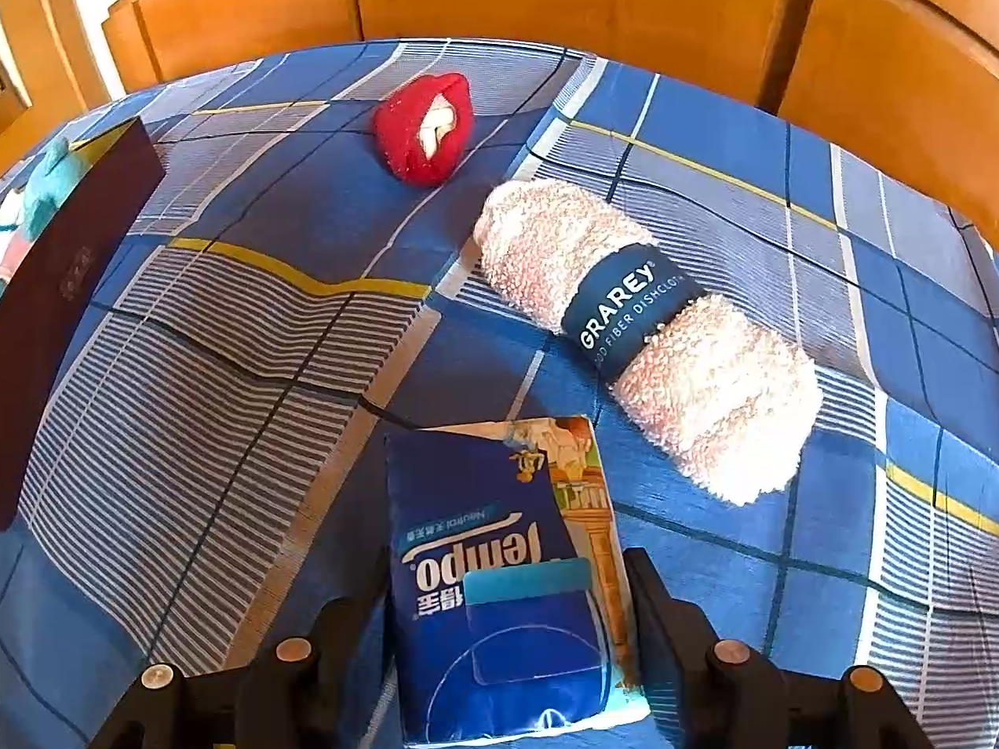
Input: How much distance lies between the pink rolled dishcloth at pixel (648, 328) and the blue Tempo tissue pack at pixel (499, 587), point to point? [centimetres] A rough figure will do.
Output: Approx. 8 cm
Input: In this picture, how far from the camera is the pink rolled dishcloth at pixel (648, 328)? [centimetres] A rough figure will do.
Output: Approx. 12 cm
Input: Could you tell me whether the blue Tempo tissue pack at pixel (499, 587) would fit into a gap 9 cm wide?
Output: Yes
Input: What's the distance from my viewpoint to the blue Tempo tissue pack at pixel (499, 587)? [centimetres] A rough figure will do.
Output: Approx. 9 cm
